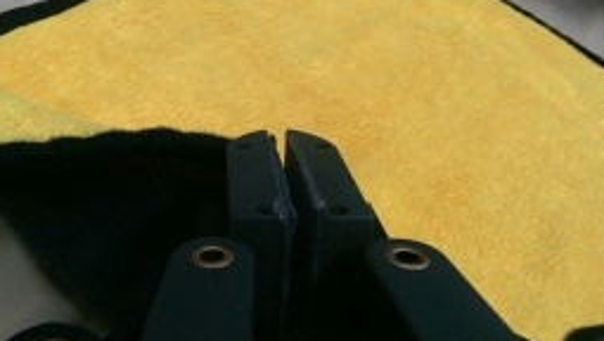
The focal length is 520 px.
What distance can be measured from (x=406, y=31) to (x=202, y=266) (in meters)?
0.234

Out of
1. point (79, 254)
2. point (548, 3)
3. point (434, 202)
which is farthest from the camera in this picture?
point (548, 3)

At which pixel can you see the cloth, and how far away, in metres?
(394, 58), 0.257 metres

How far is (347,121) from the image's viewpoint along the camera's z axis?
217 mm

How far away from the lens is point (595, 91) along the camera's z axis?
307 mm

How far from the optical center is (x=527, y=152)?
0.253 metres

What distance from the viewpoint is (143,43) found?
0.673 feet

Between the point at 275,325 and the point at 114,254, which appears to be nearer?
the point at 275,325

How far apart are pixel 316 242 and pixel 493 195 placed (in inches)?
6.46

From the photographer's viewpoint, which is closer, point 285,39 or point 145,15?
point 145,15

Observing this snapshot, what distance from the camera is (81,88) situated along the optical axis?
0.181 meters

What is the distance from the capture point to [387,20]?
10.86 inches

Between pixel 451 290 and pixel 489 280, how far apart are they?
13.9 cm

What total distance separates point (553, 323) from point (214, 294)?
0.169 m

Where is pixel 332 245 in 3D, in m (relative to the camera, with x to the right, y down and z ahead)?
(0.004, 0.011, 0.081)

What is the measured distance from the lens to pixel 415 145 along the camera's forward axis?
22.4 cm

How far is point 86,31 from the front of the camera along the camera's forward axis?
0.199 meters

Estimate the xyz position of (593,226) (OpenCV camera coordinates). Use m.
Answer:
(0.122, 0.023, 0.237)
